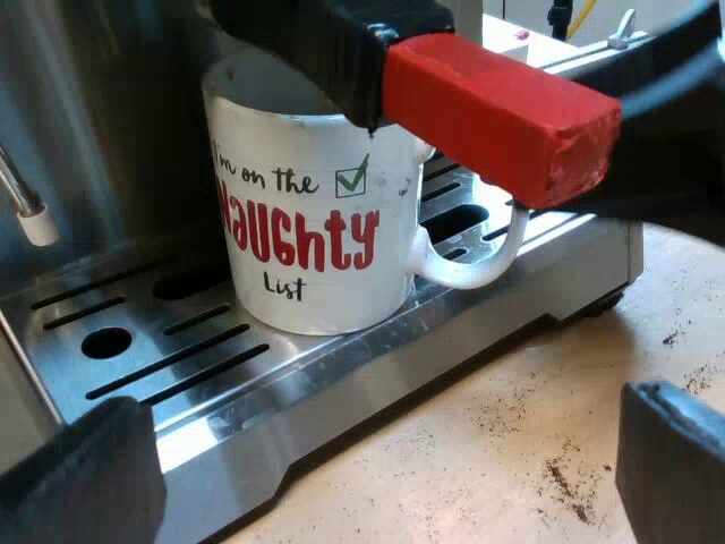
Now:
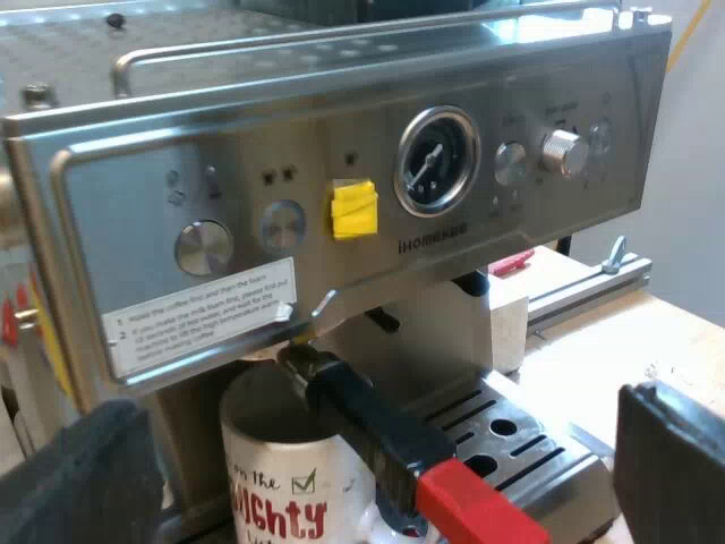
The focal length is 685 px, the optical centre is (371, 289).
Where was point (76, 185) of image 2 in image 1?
out of view
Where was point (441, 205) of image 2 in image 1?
out of view
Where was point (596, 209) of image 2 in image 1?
out of view
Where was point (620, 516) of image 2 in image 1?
[634, 280]
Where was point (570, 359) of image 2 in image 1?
hidden
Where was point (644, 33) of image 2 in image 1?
out of view
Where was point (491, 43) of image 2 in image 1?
out of view
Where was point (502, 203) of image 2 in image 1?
out of view
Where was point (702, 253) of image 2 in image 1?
hidden
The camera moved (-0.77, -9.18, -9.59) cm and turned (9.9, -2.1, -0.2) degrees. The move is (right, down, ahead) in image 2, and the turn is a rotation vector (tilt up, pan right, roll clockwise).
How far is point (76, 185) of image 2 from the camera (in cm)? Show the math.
Match in image 1: out of view, so can't triangulate
Estimated depth ~ 19.9 cm
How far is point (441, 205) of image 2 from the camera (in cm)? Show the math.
Match in image 1: out of view, so can't triangulate
Estimated depth ~ 29.5 cm
